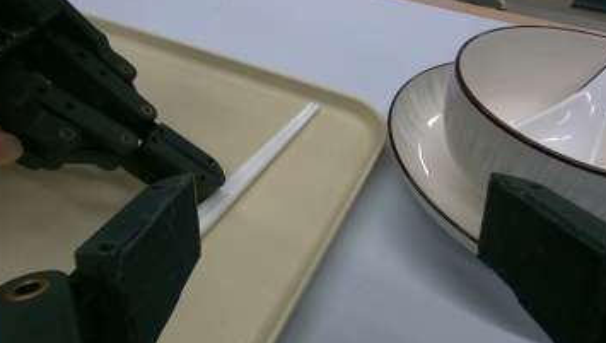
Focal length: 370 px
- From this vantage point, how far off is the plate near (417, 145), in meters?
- 0.201m
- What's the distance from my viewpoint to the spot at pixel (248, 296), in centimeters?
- 15.4cm
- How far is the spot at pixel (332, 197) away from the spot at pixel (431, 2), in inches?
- 13.6in
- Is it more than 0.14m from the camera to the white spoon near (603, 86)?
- Yes
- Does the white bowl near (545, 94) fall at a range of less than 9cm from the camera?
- No
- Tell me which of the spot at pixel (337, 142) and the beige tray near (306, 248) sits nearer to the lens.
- The beige tray near (306, 248)
